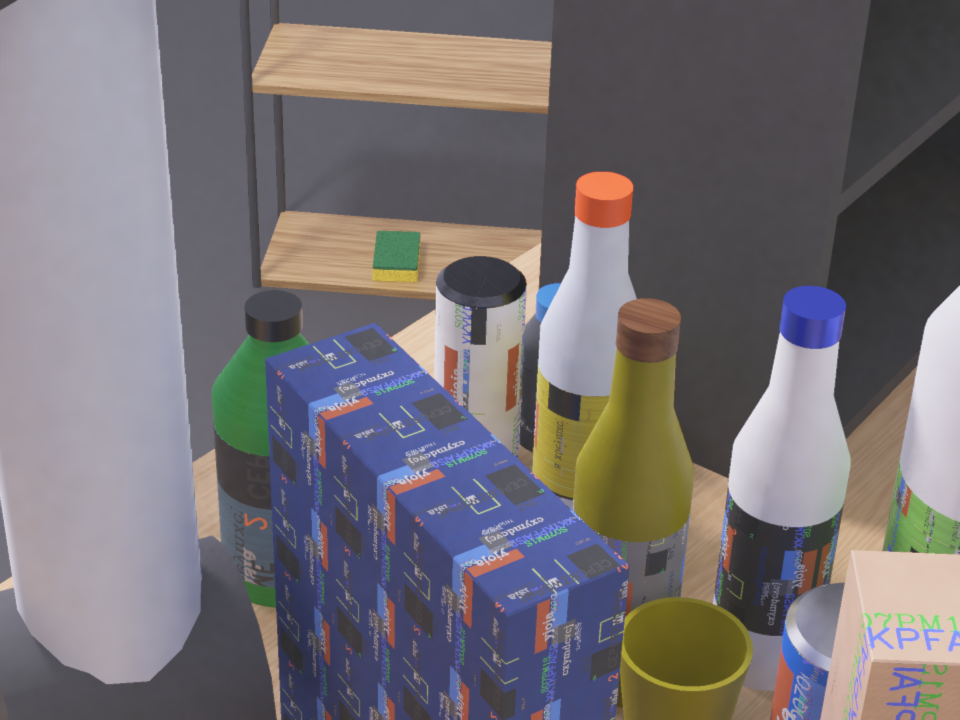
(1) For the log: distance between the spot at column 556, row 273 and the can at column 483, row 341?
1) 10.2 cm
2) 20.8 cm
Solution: 1
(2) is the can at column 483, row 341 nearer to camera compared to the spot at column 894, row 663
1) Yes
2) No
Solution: 2
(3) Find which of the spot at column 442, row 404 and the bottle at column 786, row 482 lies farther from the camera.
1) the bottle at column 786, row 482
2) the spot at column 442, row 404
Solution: 1
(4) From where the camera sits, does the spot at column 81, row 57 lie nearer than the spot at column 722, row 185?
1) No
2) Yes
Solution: 2
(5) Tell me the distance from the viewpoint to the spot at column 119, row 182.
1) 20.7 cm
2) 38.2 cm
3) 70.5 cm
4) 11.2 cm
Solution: 3
